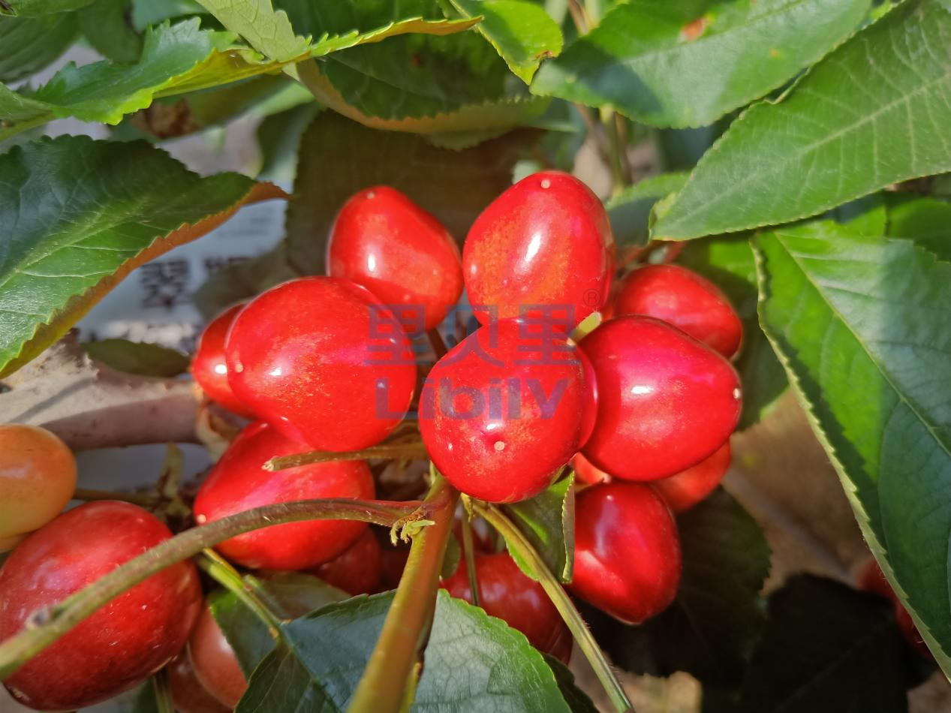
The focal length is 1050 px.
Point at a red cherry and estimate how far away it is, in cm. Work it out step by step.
Pixel: (321, 363)
Endpoints: (236, 317), (407, 407)
Span in pixels = sqrt((407 - 236)^2 + (407 - 317)^2) = 193 px
Physical span: about 2.5 cm
Depth = focal length * physical span / span in pixels = 1050 * 2.5 / 193 = 13.6 cm
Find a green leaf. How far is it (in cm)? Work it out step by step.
Pixel: (702, 602)
Endpoints: (658, 674), (751, 518)
Span in pixels = sqrt((751 - 658)^2 + (674 - 518)^2) = 182 px
Physical span: about 3.0 cm
Depth = focal length * physical span / span in pixels = 1050 * 3.0 / 182 = 17.3 cm
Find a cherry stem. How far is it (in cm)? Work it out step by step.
Pixel: (353, 455)
Endpoints: (263, 466), (425, 449)
Span in pixels = sqrt((425 - 263)^2 + (466 - 449)^2) = 163 px
Physical span: about 2.2 cm
Depth = focal length * physical span / span in pixels = 1050 * 2.2 / 163 = 14.2 cm
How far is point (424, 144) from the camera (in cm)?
17.3
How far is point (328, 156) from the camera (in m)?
0.17
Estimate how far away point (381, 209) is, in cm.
14.9
